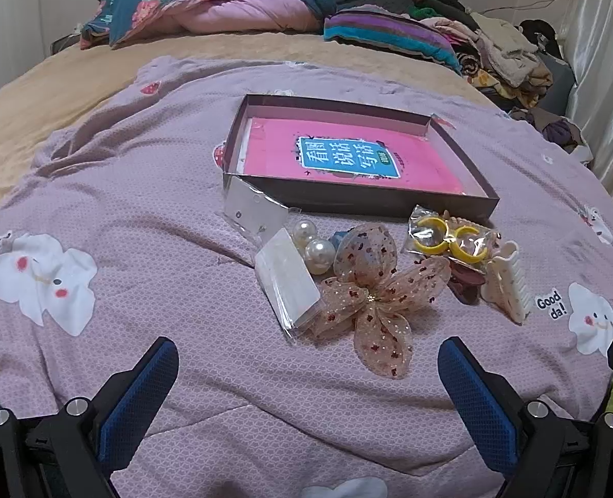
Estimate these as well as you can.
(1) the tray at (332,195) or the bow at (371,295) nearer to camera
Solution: The nearer one is the bow.
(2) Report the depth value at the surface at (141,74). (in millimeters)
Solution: Around 578 mm.
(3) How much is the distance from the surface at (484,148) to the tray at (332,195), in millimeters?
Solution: Approximately 386 mm.
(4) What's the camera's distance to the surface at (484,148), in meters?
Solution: The camera is 0.494 m from the surface at (484,148).
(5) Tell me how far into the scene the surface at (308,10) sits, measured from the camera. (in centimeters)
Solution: It's about 107.6 cm away.
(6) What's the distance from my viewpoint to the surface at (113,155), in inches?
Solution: The surface at (113,155) sits about 13.8 in away.
